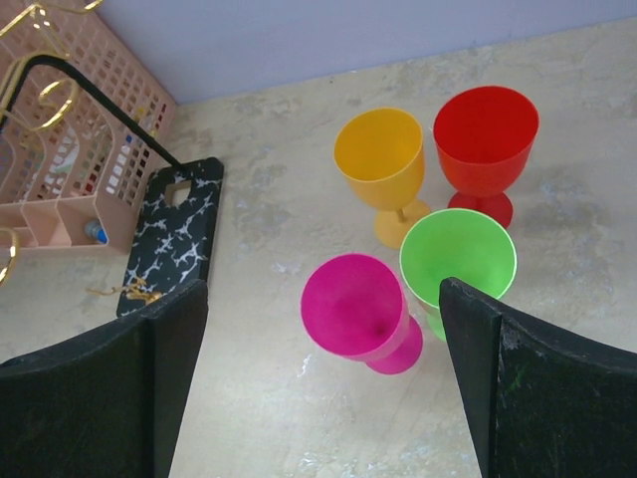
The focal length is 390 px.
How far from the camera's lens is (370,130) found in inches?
15.22

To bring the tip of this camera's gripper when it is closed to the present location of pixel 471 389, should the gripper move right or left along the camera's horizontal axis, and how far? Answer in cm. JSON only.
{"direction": "right", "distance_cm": 4.6}

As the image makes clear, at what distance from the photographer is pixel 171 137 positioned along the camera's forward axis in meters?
0.725

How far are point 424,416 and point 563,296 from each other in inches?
7.58

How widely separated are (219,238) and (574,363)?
1.830 feet

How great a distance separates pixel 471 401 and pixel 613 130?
48.9 cm

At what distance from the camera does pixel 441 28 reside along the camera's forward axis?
565mm

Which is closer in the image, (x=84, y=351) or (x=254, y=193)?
(x=84, y=351)

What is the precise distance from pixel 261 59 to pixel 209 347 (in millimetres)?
467

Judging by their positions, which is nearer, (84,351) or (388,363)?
(84,351)

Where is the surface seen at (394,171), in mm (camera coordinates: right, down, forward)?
(74, -78, 419)

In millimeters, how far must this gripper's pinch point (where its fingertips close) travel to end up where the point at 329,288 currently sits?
202

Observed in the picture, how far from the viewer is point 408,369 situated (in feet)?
1.398

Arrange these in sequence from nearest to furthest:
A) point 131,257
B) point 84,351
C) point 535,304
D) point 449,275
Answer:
point 84,351 → point 449,275 → point 535,304 → point 131,257

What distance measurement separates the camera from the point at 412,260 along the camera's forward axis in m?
0.332

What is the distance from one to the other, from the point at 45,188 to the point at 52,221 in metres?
0.058

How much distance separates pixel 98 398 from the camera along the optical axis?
0.258 ft

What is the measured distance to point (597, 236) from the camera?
418mm

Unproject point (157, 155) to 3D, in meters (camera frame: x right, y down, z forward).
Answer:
(-0.305, -0.161, 0.708)

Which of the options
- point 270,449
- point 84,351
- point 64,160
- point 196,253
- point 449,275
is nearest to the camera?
point 84,351

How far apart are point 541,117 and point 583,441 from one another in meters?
0.528

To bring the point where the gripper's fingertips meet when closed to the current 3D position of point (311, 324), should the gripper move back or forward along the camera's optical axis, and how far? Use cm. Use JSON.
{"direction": "forward", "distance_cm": 16.9}

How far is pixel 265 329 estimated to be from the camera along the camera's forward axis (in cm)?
50.2

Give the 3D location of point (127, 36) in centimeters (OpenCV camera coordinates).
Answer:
(-32.5, -34.2, 63.6)

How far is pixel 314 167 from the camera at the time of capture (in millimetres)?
585

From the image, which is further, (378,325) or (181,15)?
(181,15)

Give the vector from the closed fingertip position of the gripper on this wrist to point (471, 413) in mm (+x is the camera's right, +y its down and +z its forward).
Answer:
(46, 37, -30)
